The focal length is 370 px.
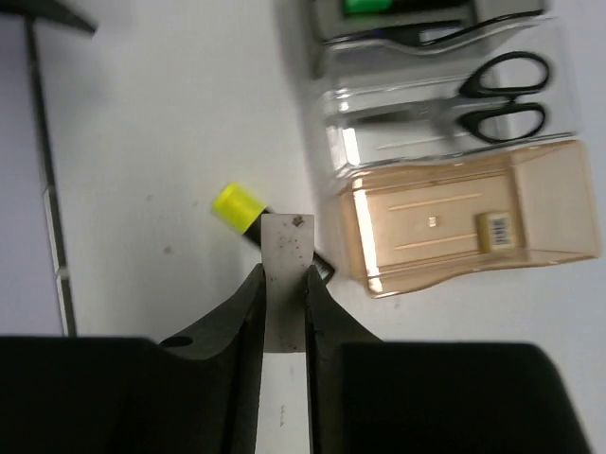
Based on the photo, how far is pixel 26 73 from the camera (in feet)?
0.906

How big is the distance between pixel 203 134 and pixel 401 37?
168 mm

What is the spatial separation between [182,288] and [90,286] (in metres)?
0.069

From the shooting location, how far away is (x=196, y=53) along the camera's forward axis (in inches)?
11.31

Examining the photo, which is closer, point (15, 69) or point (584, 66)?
point (15, 69)

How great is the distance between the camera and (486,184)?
303 millimetres

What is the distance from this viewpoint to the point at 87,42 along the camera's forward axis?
0.281 metres

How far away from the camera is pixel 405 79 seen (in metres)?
0.299

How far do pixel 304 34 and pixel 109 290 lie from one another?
0.251 m

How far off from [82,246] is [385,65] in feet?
0.905

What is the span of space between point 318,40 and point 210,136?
0.116 metres

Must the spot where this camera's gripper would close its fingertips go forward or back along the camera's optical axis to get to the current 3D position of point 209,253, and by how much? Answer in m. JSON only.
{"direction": "forward", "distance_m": 0.136}

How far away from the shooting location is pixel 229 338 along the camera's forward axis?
0.079 metres

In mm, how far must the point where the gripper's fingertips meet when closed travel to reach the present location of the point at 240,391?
93

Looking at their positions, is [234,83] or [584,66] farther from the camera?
[584,66]

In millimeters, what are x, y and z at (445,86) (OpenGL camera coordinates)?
(116, 120, -302)

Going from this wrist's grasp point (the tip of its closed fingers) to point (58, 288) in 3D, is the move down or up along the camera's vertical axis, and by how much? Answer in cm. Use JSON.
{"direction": "down", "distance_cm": 2.5}

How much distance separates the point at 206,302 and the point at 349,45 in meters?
0.207

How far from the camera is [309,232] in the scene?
0.137 metres

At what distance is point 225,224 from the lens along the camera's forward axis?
0.939 ft

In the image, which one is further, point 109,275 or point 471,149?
point 471,149

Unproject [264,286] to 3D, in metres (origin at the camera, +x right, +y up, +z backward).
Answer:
(-0.013, -0.017, -0.121)

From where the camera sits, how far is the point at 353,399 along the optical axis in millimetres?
31

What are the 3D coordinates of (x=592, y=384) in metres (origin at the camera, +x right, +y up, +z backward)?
(0.241, -0.126, -0.305)

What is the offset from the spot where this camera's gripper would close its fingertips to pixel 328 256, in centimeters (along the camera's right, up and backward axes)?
(2.6, -0.2, -14.2)
